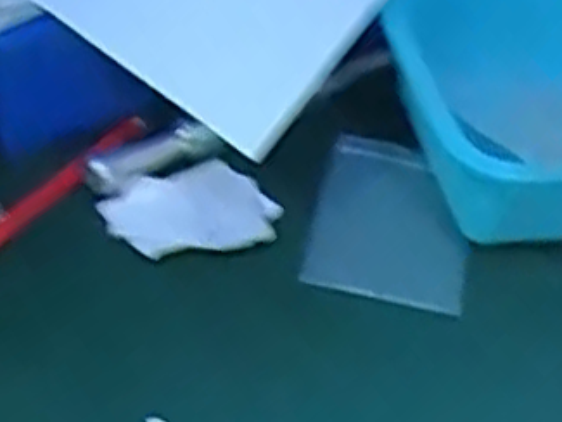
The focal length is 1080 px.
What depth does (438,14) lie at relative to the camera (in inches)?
23.50

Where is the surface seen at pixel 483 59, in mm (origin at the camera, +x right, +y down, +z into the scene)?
(110, -81, 604)

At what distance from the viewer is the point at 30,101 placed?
59.2 centimetres

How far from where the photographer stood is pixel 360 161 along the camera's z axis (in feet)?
1.99

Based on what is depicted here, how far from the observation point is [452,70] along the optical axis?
1.930 ft

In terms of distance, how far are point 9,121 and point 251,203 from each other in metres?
0.14

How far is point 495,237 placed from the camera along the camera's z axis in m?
0.56

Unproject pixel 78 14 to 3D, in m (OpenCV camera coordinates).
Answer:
(-0.211, -0.201, 1.138)

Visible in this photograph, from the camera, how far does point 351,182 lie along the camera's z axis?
1.950 feet

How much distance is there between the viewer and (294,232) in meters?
0.56

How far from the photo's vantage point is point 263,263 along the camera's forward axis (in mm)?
539

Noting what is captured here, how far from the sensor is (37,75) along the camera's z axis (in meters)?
0.58

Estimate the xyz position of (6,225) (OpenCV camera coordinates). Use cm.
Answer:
(-14.0, 0.8, 54.7)
